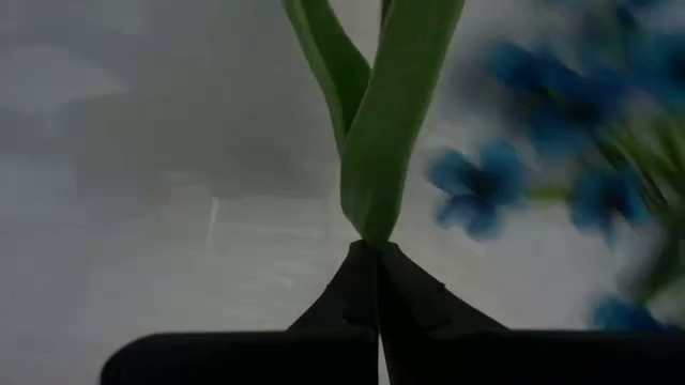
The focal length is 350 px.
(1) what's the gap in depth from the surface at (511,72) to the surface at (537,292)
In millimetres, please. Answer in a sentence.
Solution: It's 69 mm deeper.
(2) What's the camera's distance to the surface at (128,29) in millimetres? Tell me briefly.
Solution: About 94 mm from the camera.
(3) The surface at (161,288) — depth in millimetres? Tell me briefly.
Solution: Around 129 mm.
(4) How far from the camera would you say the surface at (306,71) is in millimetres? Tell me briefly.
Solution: About 113 mm.
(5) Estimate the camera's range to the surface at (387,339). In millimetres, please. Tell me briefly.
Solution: Around 86 mm.
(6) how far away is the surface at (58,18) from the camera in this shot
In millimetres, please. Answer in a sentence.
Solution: Its depth is about 89 mm.
